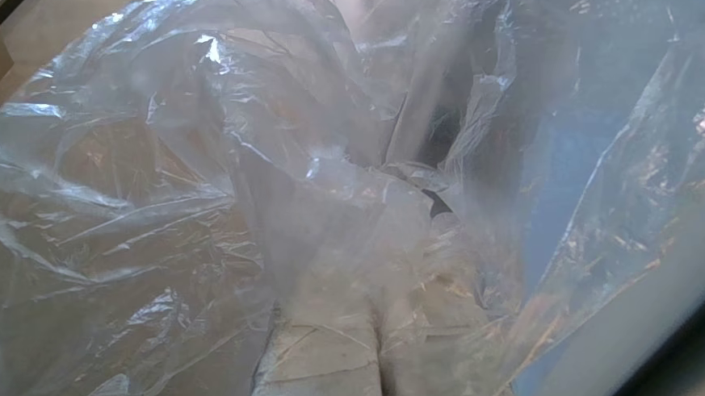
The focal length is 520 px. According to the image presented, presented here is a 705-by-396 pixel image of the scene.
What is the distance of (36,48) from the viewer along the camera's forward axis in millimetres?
1384

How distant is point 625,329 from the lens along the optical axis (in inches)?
20.59

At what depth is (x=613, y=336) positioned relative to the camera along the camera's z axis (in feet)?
1.75

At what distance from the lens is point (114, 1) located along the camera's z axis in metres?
1.59

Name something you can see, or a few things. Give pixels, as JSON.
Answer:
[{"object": "trash bag", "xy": [142, 190]}]

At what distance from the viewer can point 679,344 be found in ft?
1.70

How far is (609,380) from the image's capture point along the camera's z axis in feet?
1.96

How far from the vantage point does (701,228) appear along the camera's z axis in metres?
0.42
